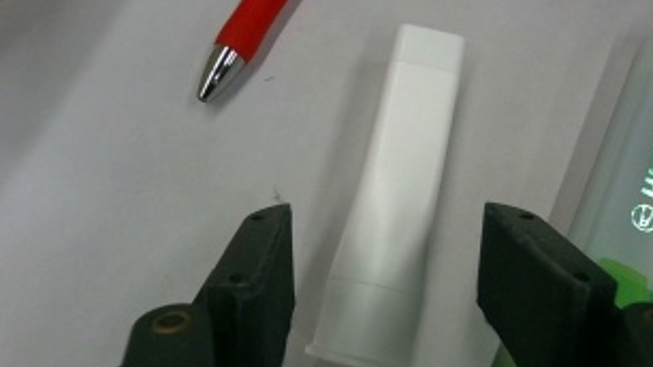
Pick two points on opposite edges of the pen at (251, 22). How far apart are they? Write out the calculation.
Real size ≈ 1.0 cm
Edge pixels: (235, 12), (265, 31)
Apparent size = √((265 − 235)² + (31 − 12)²) = 36 px
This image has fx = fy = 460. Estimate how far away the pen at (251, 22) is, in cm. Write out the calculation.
Depth = focal length × real size ÷ apparent size = 460 × 1.0 ÷ 36 = 12.8 cm
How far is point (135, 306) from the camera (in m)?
0.126
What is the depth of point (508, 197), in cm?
13.6
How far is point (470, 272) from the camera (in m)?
0.131
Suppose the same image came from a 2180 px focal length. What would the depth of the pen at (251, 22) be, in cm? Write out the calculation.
Depth = focal length × real size ÷ apparent size = 2180 × 1.0 ÷ 36 = 60.6 cm
